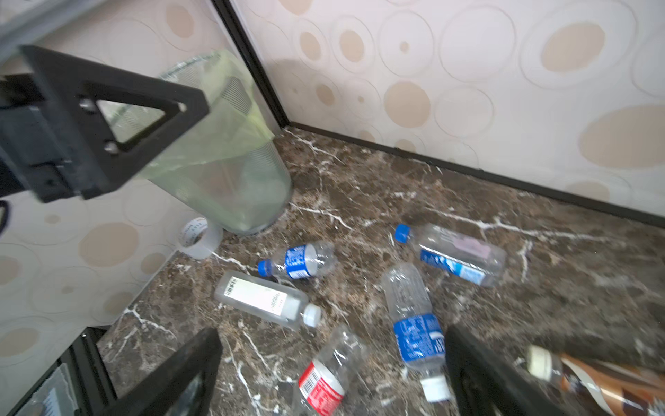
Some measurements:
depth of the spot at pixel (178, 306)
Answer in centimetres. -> 51.3
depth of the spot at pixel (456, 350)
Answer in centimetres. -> 8.4
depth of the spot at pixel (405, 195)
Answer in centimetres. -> 49.5
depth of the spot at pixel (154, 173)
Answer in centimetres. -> 35.5
